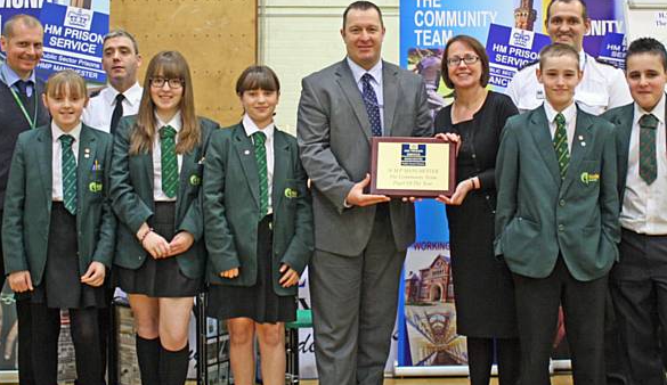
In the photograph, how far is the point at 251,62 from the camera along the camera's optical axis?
4.80 meters

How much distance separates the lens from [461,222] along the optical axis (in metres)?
3.11

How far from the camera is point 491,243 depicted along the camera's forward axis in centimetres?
306

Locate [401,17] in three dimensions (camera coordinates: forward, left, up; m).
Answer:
(4.30, -0.39, 1.00)

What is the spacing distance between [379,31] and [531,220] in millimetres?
1004

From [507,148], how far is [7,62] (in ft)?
7.27

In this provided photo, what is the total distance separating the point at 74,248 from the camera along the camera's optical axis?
3.10 meters

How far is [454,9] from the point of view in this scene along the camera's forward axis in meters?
4.30

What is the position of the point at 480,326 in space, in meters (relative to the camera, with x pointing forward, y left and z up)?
(3.06, -0.60, -0.54)

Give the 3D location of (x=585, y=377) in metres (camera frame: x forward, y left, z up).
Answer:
(2.87, -0.96, -0.71)

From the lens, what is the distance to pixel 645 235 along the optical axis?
9.73ft

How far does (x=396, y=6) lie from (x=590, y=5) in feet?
5.12

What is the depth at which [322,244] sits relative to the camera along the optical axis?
3113 millimetres

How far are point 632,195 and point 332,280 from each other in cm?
125

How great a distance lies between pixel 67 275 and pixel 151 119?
720 millimetres

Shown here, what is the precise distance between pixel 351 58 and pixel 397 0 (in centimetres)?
302

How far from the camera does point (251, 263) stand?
10.0 ft

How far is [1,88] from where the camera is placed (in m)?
3.32
